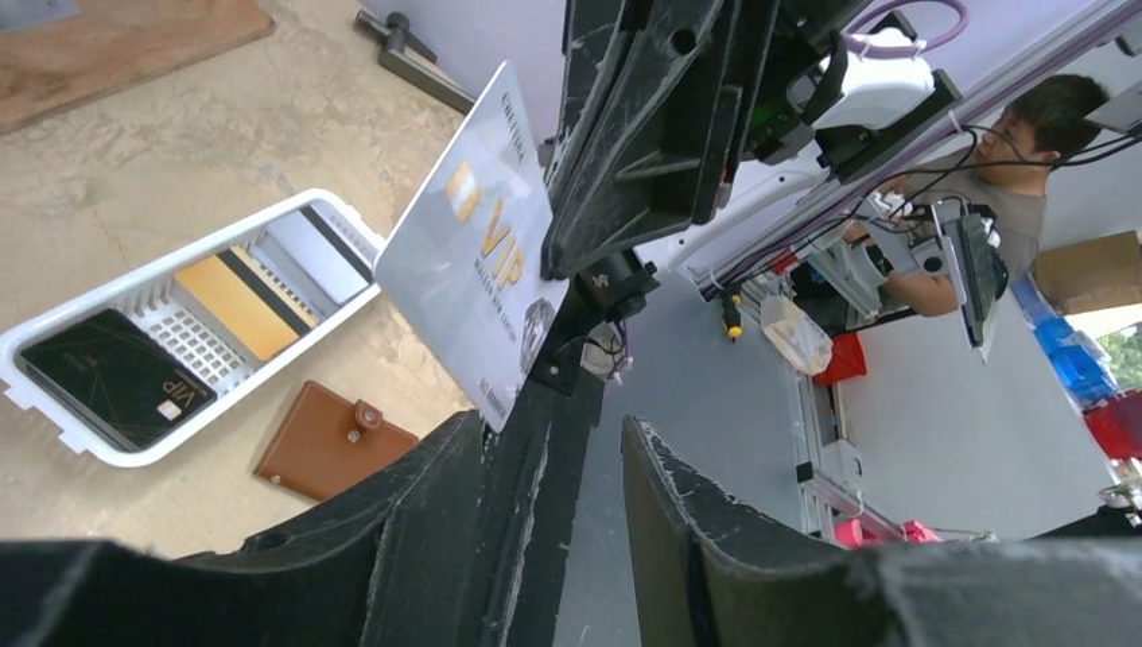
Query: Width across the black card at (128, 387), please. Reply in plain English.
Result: The real width of the black card at (128, 387) is roughly 2.3 inches.
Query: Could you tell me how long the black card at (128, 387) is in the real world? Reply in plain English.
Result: The actual length of the black card at (128, 387) is close to 3.4 inches.
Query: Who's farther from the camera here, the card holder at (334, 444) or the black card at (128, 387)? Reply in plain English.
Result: Looking at the card holder at (334, 444) and the black card at (128, 387), the one further back is the card holder.
